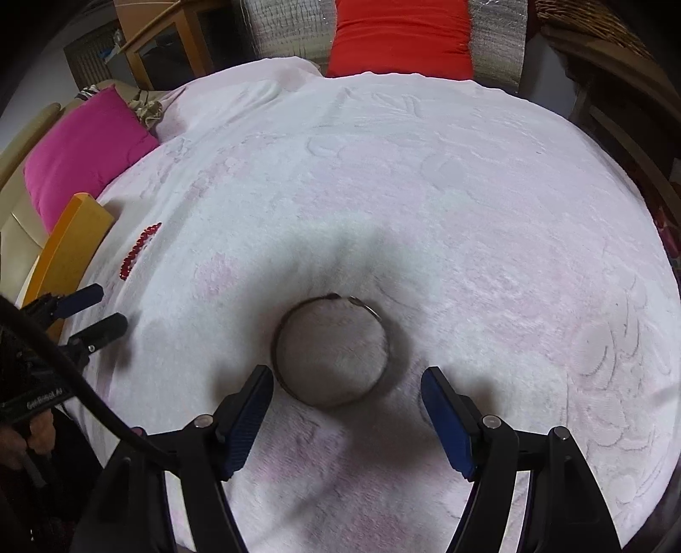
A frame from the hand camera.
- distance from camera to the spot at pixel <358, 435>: 11 centimeters
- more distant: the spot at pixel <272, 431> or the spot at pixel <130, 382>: the spot at pixel <130, 382>
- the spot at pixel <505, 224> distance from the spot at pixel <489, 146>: 12 centimeters
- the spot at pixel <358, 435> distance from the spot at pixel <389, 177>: 19 centimeters
